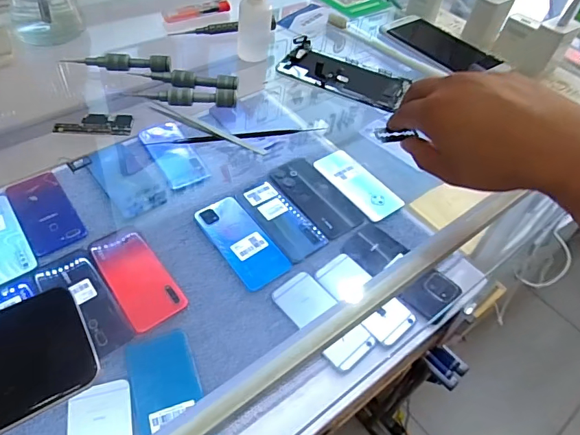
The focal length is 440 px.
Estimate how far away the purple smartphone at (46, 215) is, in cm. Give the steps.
Edge pixels: (29, 178), (63, 248)
True size across the line of sight ≈ 11.7 cm
Size in pixels = √((63 − 29)² + (248 − 178)²) = 78 px
Distance from the camera = focal length × true size ÷ size in pixels = 440 × 11.7 ÷ 78 = 66.0 cm
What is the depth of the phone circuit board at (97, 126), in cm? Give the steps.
Edge pixels: (54, 124), (132, 126)
True size across the line of sight ≈ 7.1 cm
Size in pixels = √((132 − 54)² + (126 − 124)²) = 78 px
Distance from the camera = focal length × true size ÷ size in pixels = 440 × 7.1 ÷ 78 = 40.1 cm
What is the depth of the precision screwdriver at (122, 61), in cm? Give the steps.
Edge pixels: (61, 60), (171, 64)
True size across the line of sight ≈ 11.4 cm
Size in pixels = √((171 − 61)² + (64 − 60)²) = 110 px
Distance from the camera = focal length × true size ÷ size in pixels = 440 × 11.4 ÷ 110 = 45.6 cm
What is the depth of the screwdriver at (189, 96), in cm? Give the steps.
Edge pixels: (127, 95), (236, 99)
True size across the line of sight ≈ 10.4 cm
Size in pixels = √((236 − 127)² + (99 − 95)²) = 109 px
Distance from the camera = focal length × true size ÷ size in pixels = 440 × 10.4 ÷ 109 = 42.0 cm
